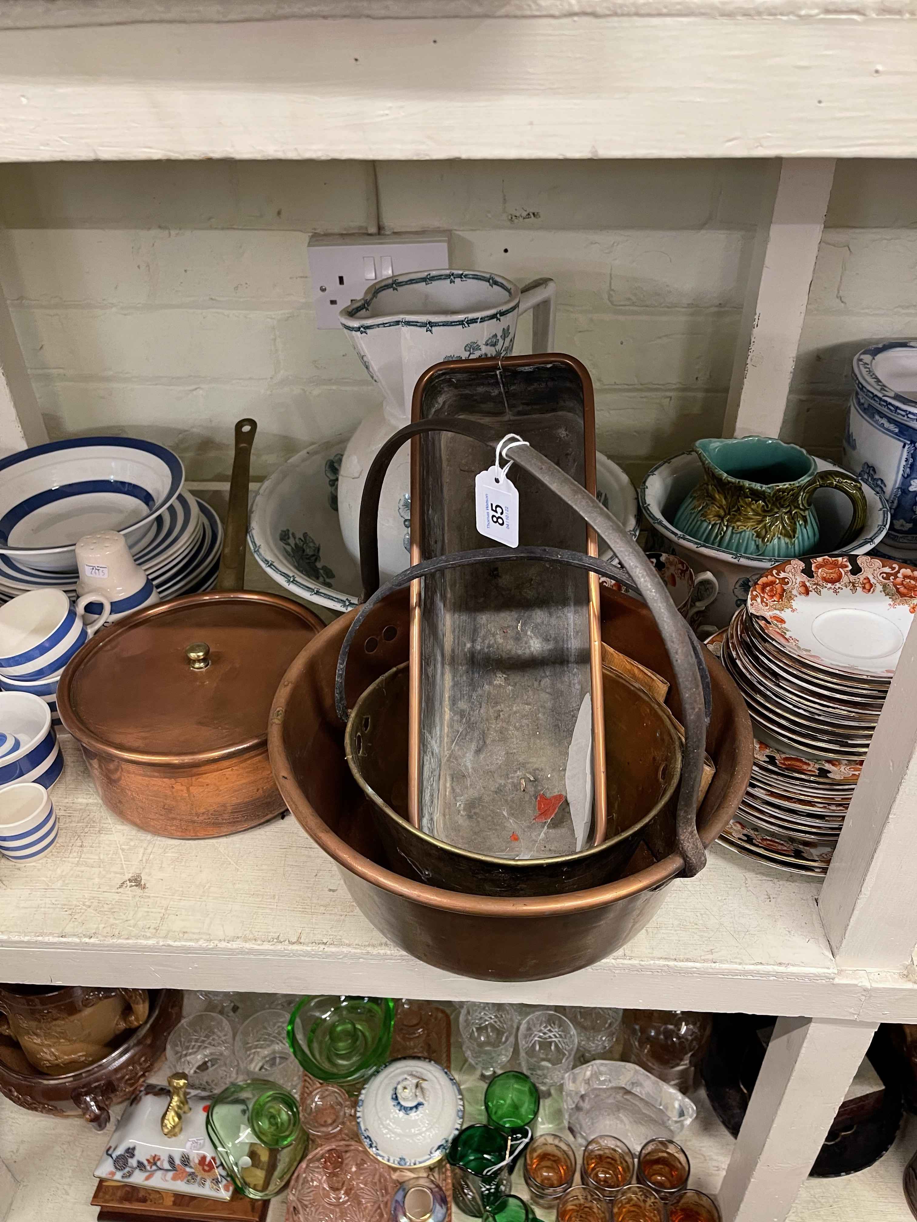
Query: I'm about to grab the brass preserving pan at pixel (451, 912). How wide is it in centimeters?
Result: 32.8
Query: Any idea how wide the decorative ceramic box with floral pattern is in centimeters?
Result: 13.9
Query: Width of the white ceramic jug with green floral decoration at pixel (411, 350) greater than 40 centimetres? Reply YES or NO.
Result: NO
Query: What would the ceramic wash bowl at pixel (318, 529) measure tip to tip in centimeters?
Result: 39.3
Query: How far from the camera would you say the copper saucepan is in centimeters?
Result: 102.9
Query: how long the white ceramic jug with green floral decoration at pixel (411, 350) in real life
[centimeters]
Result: 26.8
